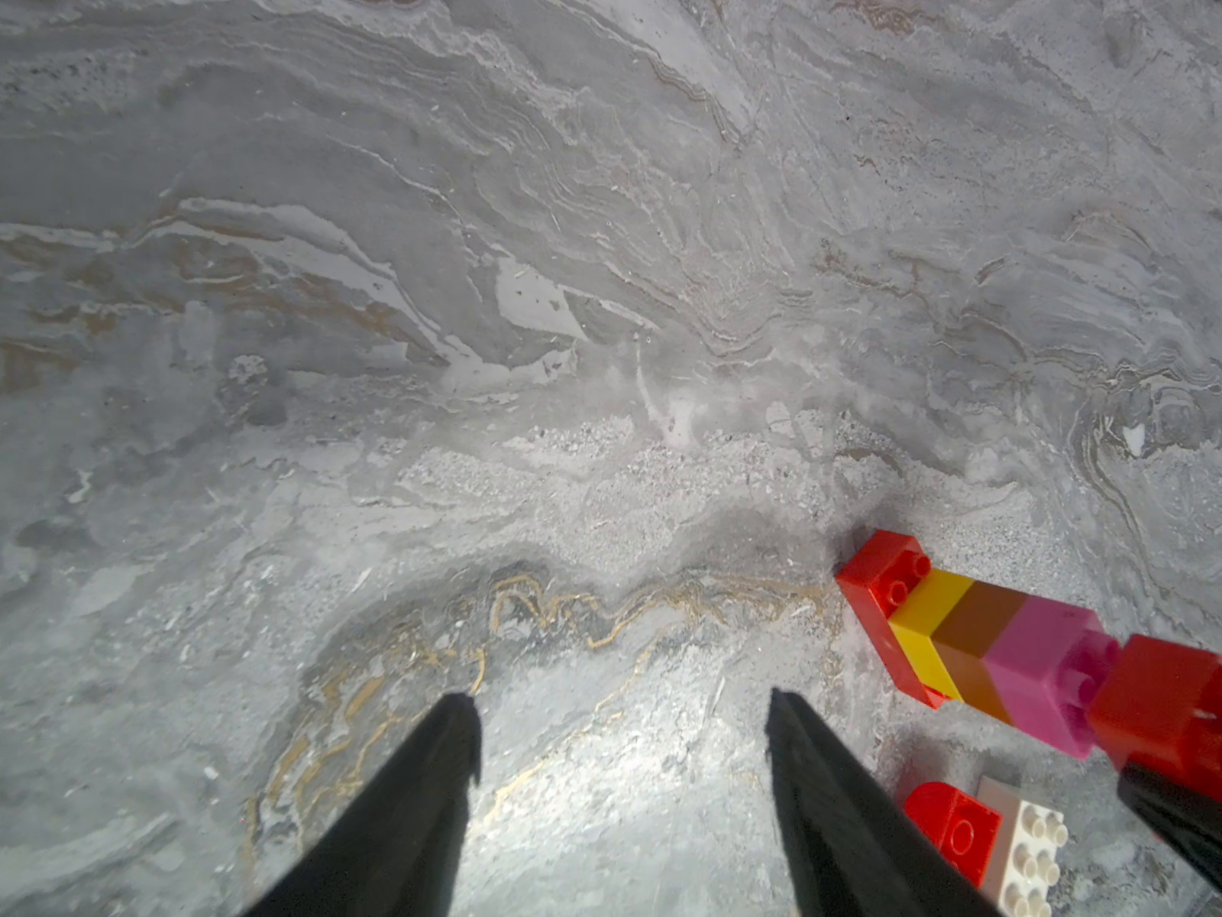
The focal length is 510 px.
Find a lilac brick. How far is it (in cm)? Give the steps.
Location: (1051, 660)
Edges: (1030, 733), (1065, 604)
Apparent span = sqrt((1065 - 1030)^2 + (733 - 604)^2) = 134 px
Actual span: about 4.3 cm
Distance = focal length * actual span / apparent span = 510 * 4.3 / 134 = 16.4 cm
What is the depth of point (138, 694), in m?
0.14
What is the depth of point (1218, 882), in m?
0.15
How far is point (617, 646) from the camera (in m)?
0.19
